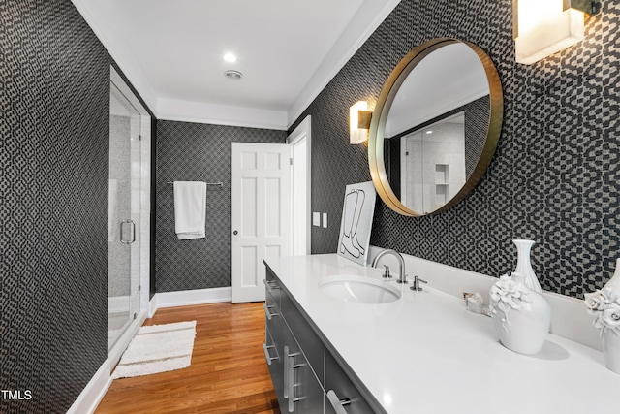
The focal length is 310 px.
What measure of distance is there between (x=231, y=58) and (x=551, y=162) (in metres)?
2.47

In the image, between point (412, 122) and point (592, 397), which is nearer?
point (592, 397)

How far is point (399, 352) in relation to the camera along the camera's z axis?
72 centimetres

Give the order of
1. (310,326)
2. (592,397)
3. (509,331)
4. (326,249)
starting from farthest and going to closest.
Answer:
(326,249), (310,326), (509,331), (592,397)

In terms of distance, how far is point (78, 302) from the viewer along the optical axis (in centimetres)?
169

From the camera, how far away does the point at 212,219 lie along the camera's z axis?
3.77 meters

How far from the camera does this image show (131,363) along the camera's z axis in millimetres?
2305

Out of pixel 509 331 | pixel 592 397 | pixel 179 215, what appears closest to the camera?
pixel 592 397

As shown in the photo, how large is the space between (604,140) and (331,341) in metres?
0.84

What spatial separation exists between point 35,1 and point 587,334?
2.24 metres

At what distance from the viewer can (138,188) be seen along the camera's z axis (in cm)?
304

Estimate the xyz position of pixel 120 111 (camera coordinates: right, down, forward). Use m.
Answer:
(-1.60, -0.81, 2.57)

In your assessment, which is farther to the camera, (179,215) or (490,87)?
(179,215)

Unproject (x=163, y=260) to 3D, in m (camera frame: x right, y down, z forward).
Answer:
(-1.73, 0.63, 3.61)

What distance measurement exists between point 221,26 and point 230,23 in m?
0.08

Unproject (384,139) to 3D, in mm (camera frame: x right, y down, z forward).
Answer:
(400, -366, 1647)

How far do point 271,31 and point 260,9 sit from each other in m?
0.25

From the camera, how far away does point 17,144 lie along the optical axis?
1.18 m

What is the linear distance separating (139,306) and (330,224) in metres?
2.16

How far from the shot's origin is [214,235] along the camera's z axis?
378 centimetres

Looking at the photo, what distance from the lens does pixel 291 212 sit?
3867mm

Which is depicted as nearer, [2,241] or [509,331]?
[509,331]

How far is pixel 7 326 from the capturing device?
112cm
